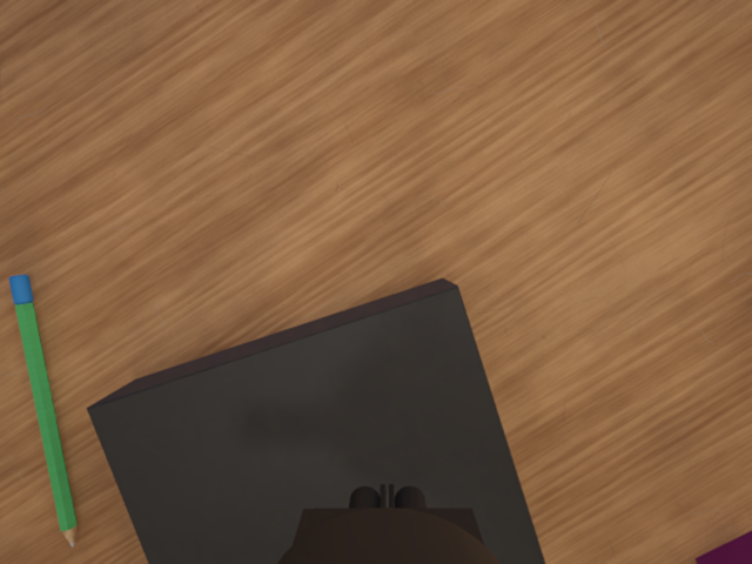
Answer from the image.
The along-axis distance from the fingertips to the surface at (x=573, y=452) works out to 3.9 in.
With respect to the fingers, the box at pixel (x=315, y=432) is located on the left.
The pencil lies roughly 7.5 in from the fingertips.
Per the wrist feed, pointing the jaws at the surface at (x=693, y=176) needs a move up.
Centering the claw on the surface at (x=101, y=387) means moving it 5.8 in to the left and 0.4 in up.
